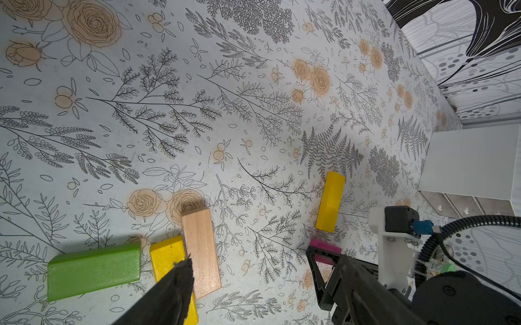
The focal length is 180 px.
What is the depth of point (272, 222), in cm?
26.1
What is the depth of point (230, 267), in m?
0.233
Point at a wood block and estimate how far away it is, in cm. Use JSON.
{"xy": [196, 220], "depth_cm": 19.8}
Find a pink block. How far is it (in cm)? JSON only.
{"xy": [319, 244], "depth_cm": 29.6}
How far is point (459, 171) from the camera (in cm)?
42.9
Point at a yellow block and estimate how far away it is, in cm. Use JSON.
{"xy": [335, 181], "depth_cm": 30.1}
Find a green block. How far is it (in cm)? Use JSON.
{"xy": [82, 272], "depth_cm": 15.5}
